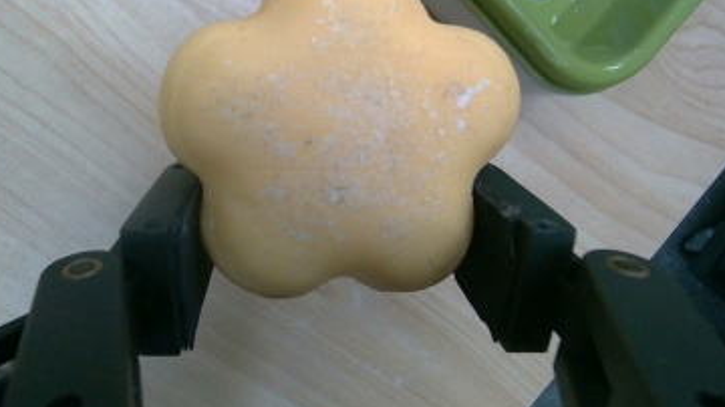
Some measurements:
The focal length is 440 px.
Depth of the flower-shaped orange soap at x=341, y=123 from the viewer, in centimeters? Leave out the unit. 7.1
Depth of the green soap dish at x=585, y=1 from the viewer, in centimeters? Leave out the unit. 13.8
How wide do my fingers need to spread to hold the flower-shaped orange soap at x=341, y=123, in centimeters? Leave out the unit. 6.2
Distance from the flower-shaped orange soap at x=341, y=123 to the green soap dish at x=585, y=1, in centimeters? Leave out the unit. 11.7
